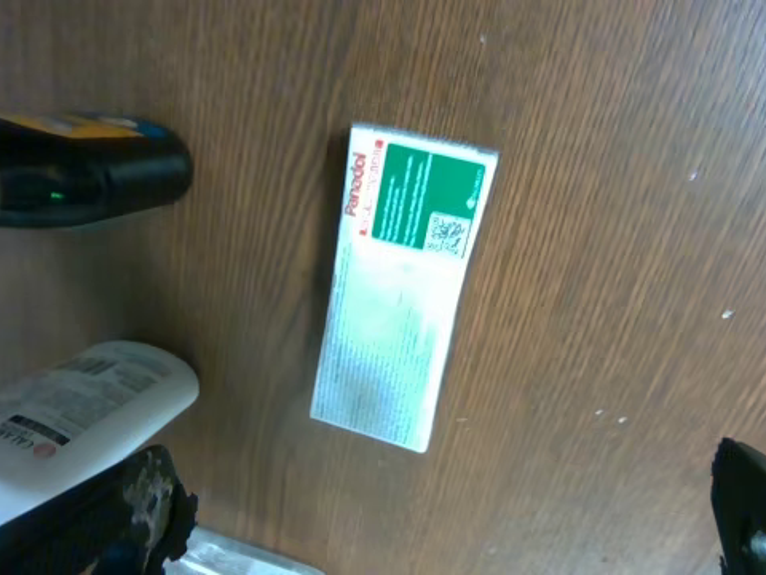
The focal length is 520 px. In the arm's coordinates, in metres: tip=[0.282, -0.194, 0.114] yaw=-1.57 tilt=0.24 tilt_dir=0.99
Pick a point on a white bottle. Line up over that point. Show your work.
White bottle: at (51, 430)
Where the gripper would land: (487, 284)
Error right in the image ≈ -0.150 m
Error up in the image ≈ -0.046 m
Image right, in the arm's axes = (cos(yaw), sin(yaw)) = (cos(-1.57), sin(-1.57)) = (0.001, -1.000)
Image up, in the arm's axes = (-sin(yaw), cos(yaw)) = (1.000, 0.001)
Move = error right * image right + error up * image up = -0.150 * (0.001, -1.000) + (-0.046) * (1.000, 0.001) = (-0.046, 0.150) m
New position = tip + move = (0.282, -0.194) + (-0.046, 0.150) = (0.236, -0.044) m
Distance to move = sqrt((-0.046)^2 + 0.150^2) = 0.157 m
Lined up before moving (within 0.02 m)? 0.157 >= 0.02, so no
